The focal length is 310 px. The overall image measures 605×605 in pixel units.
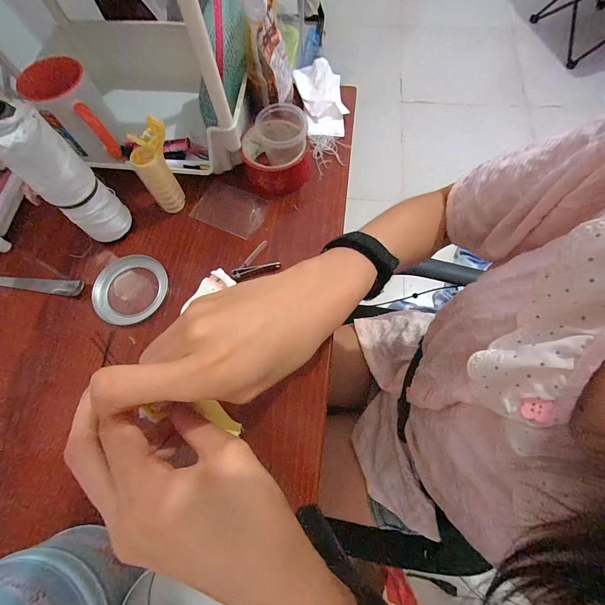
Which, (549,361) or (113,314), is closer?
(549,361)

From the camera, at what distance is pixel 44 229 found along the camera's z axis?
407 millimetres

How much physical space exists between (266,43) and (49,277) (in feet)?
1.301

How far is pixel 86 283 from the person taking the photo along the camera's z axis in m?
0.388

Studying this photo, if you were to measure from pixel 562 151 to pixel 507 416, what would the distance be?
0.187 meters

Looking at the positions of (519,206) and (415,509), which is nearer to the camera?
(519,206)

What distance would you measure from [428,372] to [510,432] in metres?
0.173

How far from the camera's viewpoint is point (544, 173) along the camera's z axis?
22.4 centimetres

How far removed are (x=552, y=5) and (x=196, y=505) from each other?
2.495 meters

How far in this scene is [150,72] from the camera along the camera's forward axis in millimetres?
496

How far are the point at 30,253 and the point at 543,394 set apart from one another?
1.820 ft

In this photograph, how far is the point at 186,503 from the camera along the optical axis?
0.134 meters

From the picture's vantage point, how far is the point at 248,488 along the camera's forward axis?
0.506 feet

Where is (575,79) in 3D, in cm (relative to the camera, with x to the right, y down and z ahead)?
(139.6, -113.7, 157.0)

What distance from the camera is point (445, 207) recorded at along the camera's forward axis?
311mm

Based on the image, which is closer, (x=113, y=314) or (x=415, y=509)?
(x=113, y=314)

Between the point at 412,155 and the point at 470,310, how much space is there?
5.480 feet

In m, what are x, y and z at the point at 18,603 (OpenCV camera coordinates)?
(-0.179, 0.190, 0.194)

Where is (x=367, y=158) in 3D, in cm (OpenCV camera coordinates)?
(36.9, -82.4, 175.6)

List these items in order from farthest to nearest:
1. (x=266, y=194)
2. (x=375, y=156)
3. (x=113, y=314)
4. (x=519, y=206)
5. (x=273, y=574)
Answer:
(x=375, y=156) > (x=266, y=194) > (x=113, y=314) > (x=519, y=206) > (x=273, y=574)

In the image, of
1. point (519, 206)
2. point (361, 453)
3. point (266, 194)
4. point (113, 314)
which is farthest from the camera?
point (361, 453)

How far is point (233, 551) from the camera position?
14.2 cm

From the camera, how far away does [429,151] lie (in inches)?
64.59
